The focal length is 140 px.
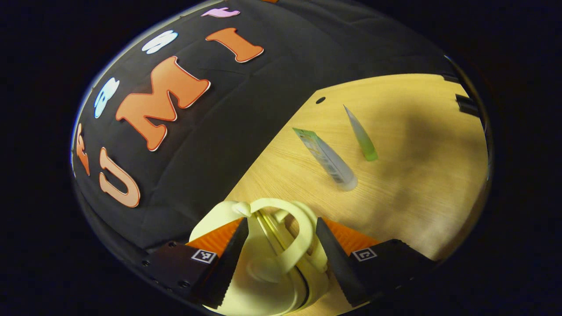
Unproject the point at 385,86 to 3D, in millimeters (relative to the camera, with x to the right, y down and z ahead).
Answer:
(364, -296, 317)

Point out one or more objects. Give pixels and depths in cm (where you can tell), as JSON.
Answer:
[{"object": "tabletop", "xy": [320, 100]}, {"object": "wooden table", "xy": [417, 184]}, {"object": "black cloth wall", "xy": [246, 109], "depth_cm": 59.9}, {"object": "small cream suitcase", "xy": [263, 281]}, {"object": "translucent green tube", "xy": [362, 136]}]

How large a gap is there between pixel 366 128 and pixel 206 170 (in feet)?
2.141

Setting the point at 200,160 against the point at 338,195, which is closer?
the point at 338,195

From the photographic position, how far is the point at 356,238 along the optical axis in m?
0.084

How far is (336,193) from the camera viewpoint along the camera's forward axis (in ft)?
0.834

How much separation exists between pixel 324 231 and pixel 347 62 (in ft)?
2.307

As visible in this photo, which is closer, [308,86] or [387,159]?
[387,159]

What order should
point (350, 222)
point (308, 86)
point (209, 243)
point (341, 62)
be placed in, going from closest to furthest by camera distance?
point (209, 243) → point (350, 222) → point (341, 62) → point (308, 86)

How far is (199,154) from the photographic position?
0.557 m

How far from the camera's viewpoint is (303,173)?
368 millimetres

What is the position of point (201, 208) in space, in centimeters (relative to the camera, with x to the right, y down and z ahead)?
(-42.5, 28.9, 62.4)

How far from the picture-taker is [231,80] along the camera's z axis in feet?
1.660

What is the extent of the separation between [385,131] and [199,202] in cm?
81.7

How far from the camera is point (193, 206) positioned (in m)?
0.600

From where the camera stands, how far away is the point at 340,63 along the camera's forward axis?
45.6 cm

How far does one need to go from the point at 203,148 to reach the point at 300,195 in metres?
0.487

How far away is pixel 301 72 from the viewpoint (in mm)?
599
